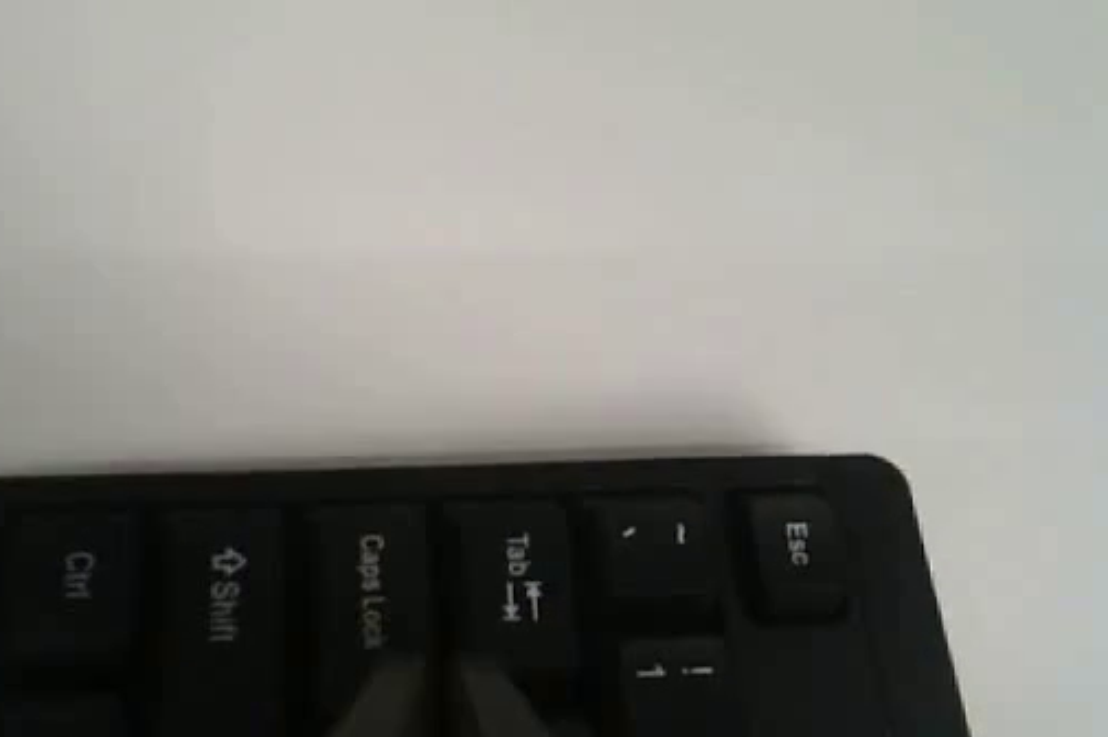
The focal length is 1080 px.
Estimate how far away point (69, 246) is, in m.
0.178
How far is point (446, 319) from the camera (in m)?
0.178
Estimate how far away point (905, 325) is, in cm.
18.3
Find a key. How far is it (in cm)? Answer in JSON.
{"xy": [71, 564], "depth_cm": 13.9}
